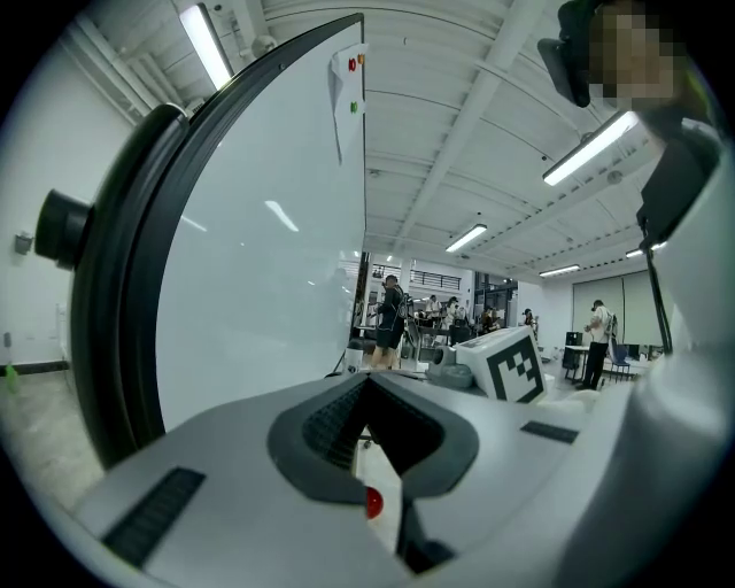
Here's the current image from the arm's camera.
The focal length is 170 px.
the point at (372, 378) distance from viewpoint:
0.095 m
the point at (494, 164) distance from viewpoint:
1.332 m
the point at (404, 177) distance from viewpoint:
1.858 m
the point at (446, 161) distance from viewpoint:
1.468 m
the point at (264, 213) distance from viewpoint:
0.131 m
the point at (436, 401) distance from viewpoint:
0.067 m
